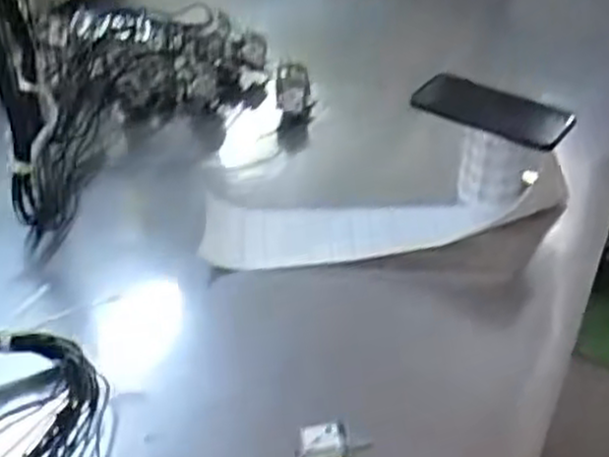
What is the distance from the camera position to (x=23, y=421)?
643 mm

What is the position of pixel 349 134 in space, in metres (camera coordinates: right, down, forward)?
(0.067, -0.140, 1.166)

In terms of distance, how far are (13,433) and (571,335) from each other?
1.708ft

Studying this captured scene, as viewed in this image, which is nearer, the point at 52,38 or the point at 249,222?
the point at 249,222

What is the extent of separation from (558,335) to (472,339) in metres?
0.086

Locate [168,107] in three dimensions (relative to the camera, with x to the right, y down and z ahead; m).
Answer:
(-0.188, -0.167, 1.084)

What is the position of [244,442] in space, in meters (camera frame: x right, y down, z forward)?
(-0.050, 0.177, 0.647)

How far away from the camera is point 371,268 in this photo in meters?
0.812

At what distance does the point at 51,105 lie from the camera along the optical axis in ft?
2.967

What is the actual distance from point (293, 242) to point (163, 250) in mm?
194

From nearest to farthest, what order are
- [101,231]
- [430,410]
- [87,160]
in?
1. [430,410]
2. [101,231]
3. [87,160]

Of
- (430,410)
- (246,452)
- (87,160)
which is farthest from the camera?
(87,160)

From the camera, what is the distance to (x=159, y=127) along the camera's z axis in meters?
1.078

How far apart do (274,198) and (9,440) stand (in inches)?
22.11

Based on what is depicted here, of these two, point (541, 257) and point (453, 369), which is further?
point (541, 257)

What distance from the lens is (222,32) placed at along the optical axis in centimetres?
112.1

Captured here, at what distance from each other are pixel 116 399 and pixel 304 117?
519 millimetres

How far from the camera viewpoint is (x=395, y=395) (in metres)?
0.720

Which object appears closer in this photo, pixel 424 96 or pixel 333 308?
pixel 333 308

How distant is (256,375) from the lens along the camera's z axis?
2.335 ft

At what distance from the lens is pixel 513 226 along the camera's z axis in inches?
33.72

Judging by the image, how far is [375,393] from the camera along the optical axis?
0.714 metres

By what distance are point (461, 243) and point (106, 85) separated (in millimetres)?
507
